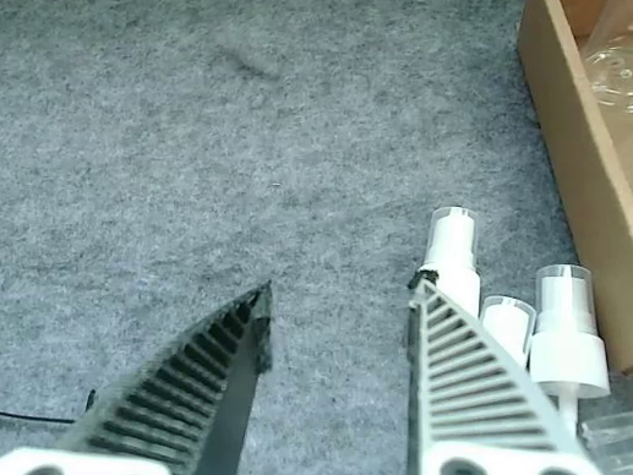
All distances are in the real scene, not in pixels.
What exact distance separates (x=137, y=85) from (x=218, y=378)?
0.200 meters

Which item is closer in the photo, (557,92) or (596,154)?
(596,154)

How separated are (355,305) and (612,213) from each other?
0.090 m

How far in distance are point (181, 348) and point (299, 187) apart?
13.3 cm

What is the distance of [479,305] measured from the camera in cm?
20.7

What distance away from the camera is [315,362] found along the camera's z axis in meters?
0.202

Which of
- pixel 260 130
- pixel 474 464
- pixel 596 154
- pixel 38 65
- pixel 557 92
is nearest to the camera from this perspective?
pixel 474 464

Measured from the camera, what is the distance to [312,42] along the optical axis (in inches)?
10.45

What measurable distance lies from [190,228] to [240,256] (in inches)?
1.02

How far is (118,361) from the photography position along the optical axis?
0.683ft

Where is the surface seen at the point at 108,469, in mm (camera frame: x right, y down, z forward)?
(-28, 31, 75)

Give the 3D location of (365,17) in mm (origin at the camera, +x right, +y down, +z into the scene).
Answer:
(24, -107, 269)

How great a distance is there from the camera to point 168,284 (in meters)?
0.220

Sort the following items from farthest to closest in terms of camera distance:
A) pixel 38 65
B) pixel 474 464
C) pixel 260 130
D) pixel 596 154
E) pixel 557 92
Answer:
pixel 38 65
pixel 260 130
pixel 557 92
pixel 596 154
pixel 474 464

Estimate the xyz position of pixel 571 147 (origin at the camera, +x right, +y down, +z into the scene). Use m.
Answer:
(0.092, -0.033, 0.205)

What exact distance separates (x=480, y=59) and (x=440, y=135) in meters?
0.046

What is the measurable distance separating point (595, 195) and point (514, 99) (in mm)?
70

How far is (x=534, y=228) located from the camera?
0.715 ft

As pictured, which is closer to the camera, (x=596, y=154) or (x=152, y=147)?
(x=596, y=154)

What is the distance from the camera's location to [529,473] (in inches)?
3.00

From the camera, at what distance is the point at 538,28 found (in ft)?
0.729

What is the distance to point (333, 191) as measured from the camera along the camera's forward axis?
0.757 feet

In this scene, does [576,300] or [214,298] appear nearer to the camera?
[576,300]
